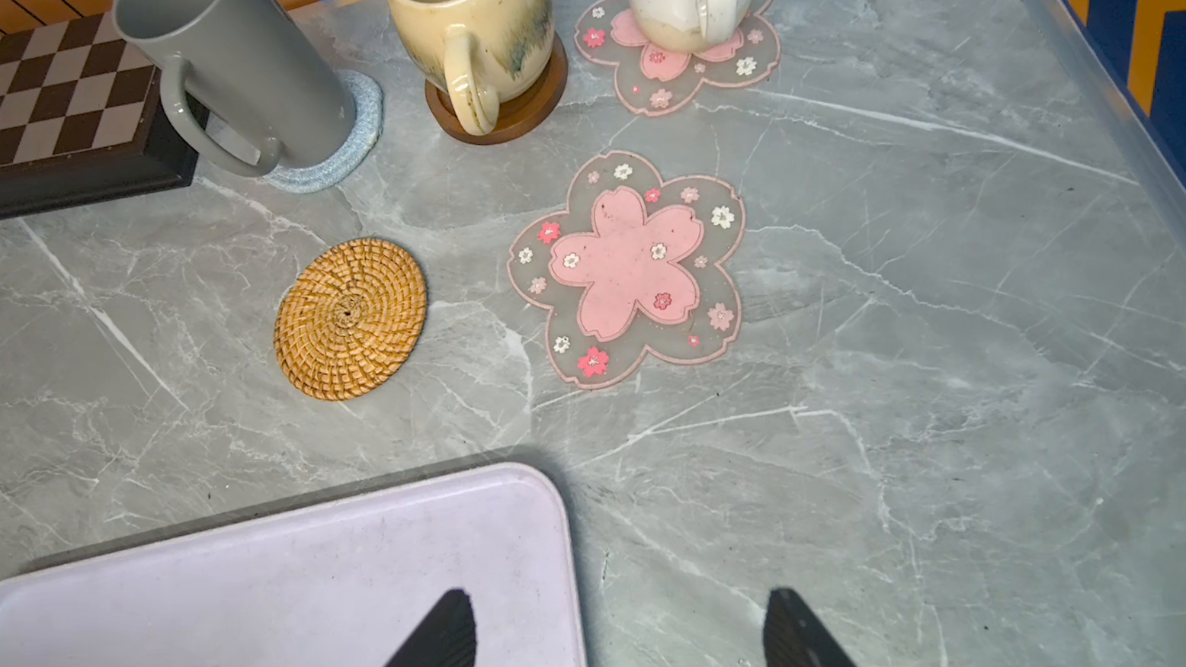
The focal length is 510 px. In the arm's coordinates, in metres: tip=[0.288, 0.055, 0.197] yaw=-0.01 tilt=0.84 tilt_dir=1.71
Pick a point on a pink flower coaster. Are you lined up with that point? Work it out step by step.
Pink flower coaster: at (750, 65)
Spot straight below the gripper: (683, 566)
Error right in the picture ≈ 0.059 m
Error up in the picture ≈ 0.303 m
Picture right, in the arm's axes = (cos(yaw), sin(yaw)) = (cos(-0.01), sin(-0.01)) = (1.000, -0.010)
Picture up, in the arm's axes = (-sin(yaw), cos(yaw)) = (0.010, 1.000)
Move = error right × picture right + error up × picture up = 0.059 × (1.000, -0.010) + 0.303 × (0.010, 1.000) = (0.062, 0.302) m
Goal = tip + move = (0.288, 0.055) + (0.062, 0.302) = (0.350, 0.357) m
Length of the move = √(0.062² + 0.302²) = 0.308 m
Lined up (within 0.02 m)? 0.308 ≥ 0.02, so no
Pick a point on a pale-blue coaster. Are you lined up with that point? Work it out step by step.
Pale-blue coaster: at (367, 125)
Spot straight below the gripper: (683, 566)
Error right in the picture ≈ -0.231 m
Error up in the picture ≈ 0.289 m
Picture right, in the arm's axes = (cos(yaw), sin(yaw)) = (cos(-0.01), sin(-0.01)) = (1.000, -0.010)
Picture up, in the arm's axes = (-sin(yaw), cos(yaw)) = (0.010, 1.000)
Move = error right × picture right + error up × picture up = -0.231 × (1.000, -0.010) + 0.289 × (0.010, 1.000) = (-0.228, 0.291) m
Goal = tip + move = (0.288, 0.055) + (-0.228, 0.291) = (0.060, 0.346) m
Length of the move = √((-0.228)² + 0.291²) = 0.370 m
Lined up (within 0.02 m)? 0.370 ≥ 0.02, so no
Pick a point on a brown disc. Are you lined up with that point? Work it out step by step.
Brown disc: at (536, 113)
Spot straight below the gripper: (683, 566)
Error right in the picture ≈ -0.094 m
Error up in the picture ≈ 0.277 m
Picture right, in the arm's axes = (cos(yaw), sin(yaw)) = (cos(-0.01), sin(-0.01)) = (1.000, -0.010)
Picture up, in the arm's axes = (-sin(yaw), cos(yaw)) = (0.010, 1.000)
Move = error right × picture right + error up × picture up = -0.094 × (1.000, -0.010) + 0.277 × (0.010, 1.000) = (-0.091, 0.278) m
Goal = tip + move = (0.288, 0.055) + (-0.091, 0.278) = (0.197, 0.333) m
Length of the move = √((-0.091)² + 0.278²) = 0.293 m
Lined up (within 0.02 m)? 0.293 ≥ 0.02, so no
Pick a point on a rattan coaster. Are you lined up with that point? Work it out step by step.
Rattan coaster: at (350, 318)
Spot straight below the gripper: (683, 566)
Error right in the picture ≈ -0.215 m
Error up in the picture ≈ 0.140 m
Picture right, in the arm's axes = (cos(yaw), sin(yaw)) = (cos(-0.01), sin(-0.01)) = (1.000, -0.010)
Picture up, in the arm's axes = (-sin(yaw), cos(yaw)) = (0.010, 1.000)
Move = error right × picture right + error up × picture up = -0.215 × (1.000, -0.010) + 0.140 × (0.010, 1.000) = (-0.214, 0.142) m
Goal = tip + move = (0.288, 0.055) + (-0.214, 0.142) = (0.074, 0.197) m
Length of the move = √((-0.214)² + 0.142²) = 0.257 m
Lined up (within 0.02 m)? 0.257 ≥ 0.02, so no
